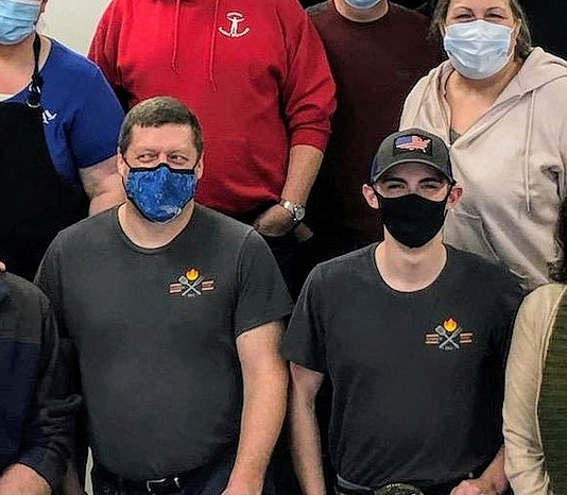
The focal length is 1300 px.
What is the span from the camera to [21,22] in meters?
3.07

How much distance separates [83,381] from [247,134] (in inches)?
34.1

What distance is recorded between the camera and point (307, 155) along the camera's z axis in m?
3.34

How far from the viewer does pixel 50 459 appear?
8.69 ft

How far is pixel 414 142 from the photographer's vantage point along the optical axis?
8.42 ft

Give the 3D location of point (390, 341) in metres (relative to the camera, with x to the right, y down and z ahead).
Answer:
(0.22, 0.19, 2.62)

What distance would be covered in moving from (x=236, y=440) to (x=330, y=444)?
8.6 inches

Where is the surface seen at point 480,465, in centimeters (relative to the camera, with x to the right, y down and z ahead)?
(41, 45, 266)

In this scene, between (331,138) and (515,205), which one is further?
(331,138)

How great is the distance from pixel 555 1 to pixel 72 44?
14.8 ft

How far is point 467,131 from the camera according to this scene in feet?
9.33

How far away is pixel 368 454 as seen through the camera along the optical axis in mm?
2650

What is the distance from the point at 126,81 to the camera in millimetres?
3378

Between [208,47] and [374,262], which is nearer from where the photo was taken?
[374,262]

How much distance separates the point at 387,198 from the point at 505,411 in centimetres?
48

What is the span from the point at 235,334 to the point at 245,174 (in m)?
0.66

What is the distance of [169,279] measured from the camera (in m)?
2.75

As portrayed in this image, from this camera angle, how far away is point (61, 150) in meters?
3.11

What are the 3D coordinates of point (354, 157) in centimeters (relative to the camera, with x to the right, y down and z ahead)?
(19, -24, 344)

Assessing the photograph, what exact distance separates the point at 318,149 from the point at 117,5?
657 mm
